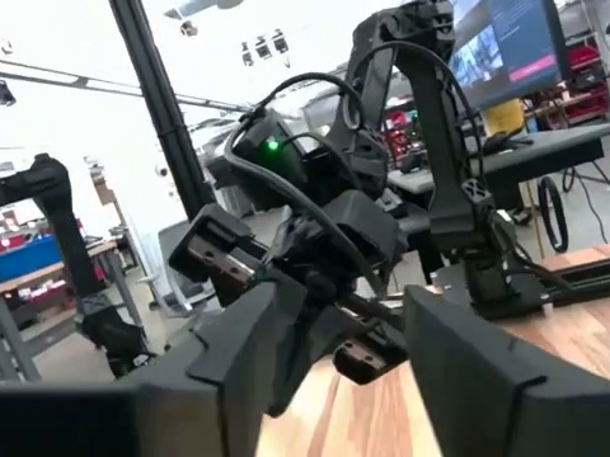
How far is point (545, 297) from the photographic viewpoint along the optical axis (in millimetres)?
511

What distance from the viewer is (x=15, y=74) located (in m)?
2.853

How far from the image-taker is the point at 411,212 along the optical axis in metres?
1.008

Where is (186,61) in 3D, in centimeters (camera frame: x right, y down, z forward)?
(-134.7, -189.3, 463.5)

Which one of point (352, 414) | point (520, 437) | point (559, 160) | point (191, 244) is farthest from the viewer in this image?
point (559, 160)

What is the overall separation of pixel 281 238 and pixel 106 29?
158.99 inches

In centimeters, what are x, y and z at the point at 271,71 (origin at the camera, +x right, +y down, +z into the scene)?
(-39.9, -185.8, 486.3)

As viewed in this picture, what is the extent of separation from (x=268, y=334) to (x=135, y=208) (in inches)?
155.88

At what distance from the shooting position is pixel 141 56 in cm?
58.1

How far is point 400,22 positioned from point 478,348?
0.458 meters

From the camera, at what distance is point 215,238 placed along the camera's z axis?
0.266m

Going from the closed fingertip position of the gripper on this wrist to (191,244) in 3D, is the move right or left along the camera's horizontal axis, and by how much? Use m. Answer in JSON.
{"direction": "left", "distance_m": 0.083}

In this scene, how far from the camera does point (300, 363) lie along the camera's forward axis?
245 mm

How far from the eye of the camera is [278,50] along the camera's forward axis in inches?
188.75

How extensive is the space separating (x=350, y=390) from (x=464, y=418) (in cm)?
45.7

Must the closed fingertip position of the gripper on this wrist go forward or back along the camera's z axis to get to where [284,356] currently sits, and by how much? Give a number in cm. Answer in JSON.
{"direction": "forward", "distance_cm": 13.3}

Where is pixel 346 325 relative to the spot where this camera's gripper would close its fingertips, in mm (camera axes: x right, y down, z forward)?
(18, 46, 165)

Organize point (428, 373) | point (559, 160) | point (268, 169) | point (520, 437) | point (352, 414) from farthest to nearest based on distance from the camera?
point (559, 160) → point (352, 414) → point (268, 169) → point (428, 373) → point (520, 437)

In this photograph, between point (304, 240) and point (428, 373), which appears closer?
point (428, 373)

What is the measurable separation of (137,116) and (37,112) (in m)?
1.421

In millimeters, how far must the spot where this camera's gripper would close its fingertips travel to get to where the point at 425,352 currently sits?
27

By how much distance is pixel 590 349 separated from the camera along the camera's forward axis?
16.76 inches

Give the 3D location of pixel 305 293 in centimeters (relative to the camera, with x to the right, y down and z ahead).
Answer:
(0.0, 4.2, 26.6)

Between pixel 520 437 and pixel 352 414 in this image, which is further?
pixel 352 414

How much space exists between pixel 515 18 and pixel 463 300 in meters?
0.557

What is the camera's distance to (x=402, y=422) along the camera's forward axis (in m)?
0.414

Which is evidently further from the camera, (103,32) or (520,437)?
(103,32)
